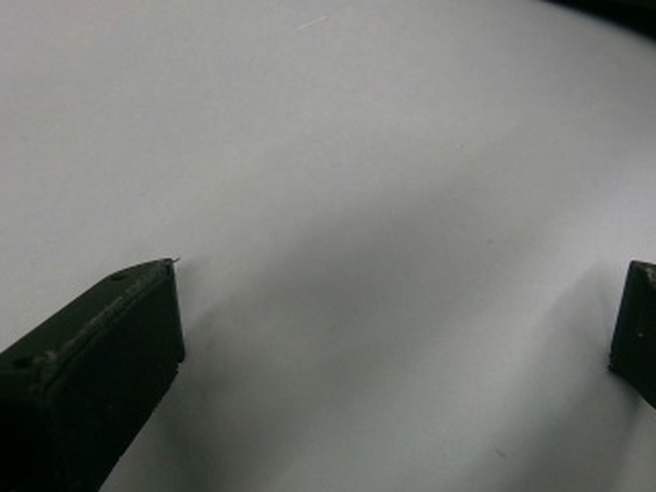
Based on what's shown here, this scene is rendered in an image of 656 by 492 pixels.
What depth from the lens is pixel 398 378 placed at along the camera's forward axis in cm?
10.4

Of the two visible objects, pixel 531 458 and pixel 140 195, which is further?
pixel 140 195

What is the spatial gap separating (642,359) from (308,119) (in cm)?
10.6

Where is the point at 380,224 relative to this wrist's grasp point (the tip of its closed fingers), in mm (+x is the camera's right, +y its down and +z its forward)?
(-3, -13, 8)

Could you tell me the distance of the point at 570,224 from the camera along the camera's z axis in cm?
11.7

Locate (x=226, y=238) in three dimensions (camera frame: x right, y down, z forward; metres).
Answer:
(-0.027, -0.002, 0.122)

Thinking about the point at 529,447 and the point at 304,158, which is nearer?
the point at 529,447

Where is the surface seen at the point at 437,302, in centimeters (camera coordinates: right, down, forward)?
(2.8, 1.4, 11.1)

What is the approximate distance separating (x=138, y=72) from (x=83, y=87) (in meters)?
0.02

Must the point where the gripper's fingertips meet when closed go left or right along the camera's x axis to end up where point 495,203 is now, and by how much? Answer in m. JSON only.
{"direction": "right", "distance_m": 0.030}

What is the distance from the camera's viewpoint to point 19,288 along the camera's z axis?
0.396 ft

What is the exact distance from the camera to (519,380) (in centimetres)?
10.2

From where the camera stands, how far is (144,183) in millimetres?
131

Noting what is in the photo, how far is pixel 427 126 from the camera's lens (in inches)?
5.26

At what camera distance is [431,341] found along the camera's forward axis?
0.11m

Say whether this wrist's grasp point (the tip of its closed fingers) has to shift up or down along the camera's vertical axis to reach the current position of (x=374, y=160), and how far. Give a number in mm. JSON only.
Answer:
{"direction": "up", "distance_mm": 32}

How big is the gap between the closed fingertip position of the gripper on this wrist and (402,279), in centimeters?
0.3

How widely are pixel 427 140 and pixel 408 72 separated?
0.03 metres

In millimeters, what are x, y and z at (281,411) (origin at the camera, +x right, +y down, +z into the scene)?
(-10, 38, 103)

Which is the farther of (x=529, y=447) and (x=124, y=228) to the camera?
(x=124, y=228)

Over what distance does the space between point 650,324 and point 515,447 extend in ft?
0.13

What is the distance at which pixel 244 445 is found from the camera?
0.10 metres

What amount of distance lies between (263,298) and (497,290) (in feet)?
0.20

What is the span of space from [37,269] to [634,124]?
0.18 meters

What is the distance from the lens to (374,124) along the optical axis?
0.14 metres
